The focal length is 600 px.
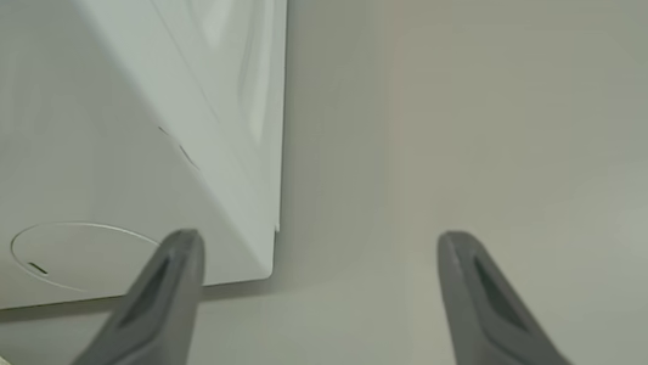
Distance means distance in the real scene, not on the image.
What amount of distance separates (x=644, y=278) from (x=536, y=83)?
215 mm

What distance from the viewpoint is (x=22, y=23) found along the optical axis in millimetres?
253

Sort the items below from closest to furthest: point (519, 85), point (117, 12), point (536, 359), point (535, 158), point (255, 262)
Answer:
point (536, 359) < point (117, 12) < point (255, 262) < point (535, 158) < point (519, 85)

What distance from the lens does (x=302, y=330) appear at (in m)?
0.450

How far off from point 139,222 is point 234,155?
7.7 centimetres

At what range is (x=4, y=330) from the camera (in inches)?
20.09

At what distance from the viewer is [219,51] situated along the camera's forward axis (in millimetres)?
411

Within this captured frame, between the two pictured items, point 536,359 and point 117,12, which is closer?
point 536,359

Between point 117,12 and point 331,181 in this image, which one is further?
point 331,181

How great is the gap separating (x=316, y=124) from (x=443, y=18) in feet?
0.604

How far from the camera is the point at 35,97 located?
28.5 cm

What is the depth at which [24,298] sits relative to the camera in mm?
465

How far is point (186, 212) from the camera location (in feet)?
1.212

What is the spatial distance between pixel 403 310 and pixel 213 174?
0.597 feet

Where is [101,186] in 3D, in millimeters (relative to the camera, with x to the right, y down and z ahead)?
(-132, 3, 344)

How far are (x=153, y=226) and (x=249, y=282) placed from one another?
131 millimetres

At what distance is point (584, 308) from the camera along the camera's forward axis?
1.354 feet

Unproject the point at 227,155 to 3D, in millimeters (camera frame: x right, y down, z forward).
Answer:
(-65, -17, 393)

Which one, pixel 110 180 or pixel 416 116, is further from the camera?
pixel 416 116

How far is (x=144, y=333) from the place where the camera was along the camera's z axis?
86 millimetres

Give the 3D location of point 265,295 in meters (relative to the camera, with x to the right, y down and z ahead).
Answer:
(-0.049, 0.093, 0.478)

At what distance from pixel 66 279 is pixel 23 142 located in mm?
162

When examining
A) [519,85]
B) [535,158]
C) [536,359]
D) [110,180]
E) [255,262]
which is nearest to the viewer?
[536,359]
